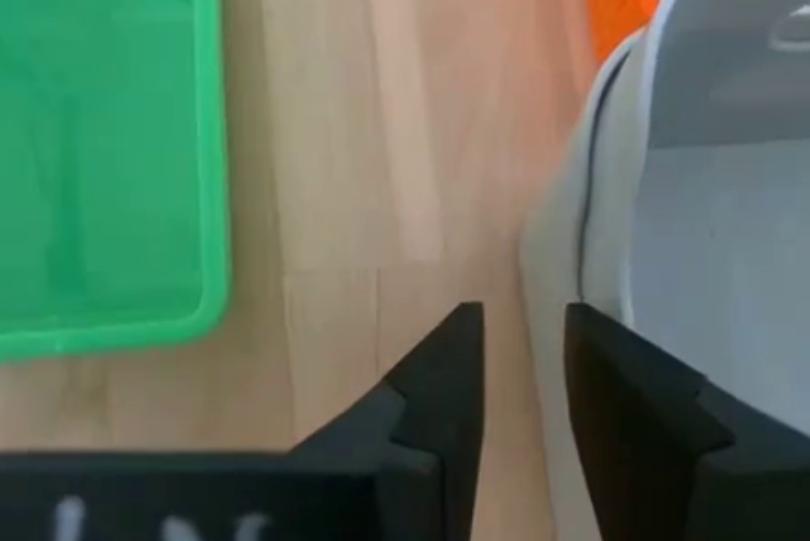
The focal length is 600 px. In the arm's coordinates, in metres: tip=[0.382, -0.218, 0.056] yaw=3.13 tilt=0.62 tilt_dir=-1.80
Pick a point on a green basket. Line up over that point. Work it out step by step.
Green basket: pixel (54, 200)
Spot straight below the gripper: (473, 364)
Gap right in the image ≈ -0.112 m
Gap up in the image ≈ 0.041 m
Image right, in the arm's axes = (cos(yaw), sin(yaw)) = (cos(3.13), sin(3.13)) = (-1.000, 0.012)
Image up, in the arm's axes = (-sin(yaw), cos(yaw)) = (-0.012, -1.000)
Move = gap right × image right + gap up × image up = -0.112 × (-1.000, 0.012) + 0.041 × (-0.012, -1.000) = (0.112, -0.042) m
Goal = tip + move = (0.382, -0.218) + (0.112, -0.042) = (0.494, -0.260) m
Distance to move = √(0.112² + (-0.042)²) = 0.120 m
Lined up already (within 0.02 m)? 0.120 ≥ 0.02, so no
